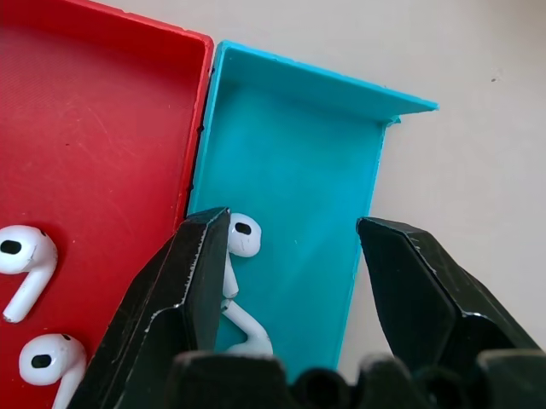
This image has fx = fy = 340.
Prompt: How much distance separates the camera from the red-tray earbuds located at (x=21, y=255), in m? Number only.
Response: 0.098

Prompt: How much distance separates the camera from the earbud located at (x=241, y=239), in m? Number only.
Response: 0.115

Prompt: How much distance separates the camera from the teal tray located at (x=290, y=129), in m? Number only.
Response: 0.124

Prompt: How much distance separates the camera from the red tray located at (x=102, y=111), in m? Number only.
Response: 0.110

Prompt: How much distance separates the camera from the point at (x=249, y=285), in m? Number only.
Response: 0.123

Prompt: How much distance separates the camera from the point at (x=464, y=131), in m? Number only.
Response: 0.144

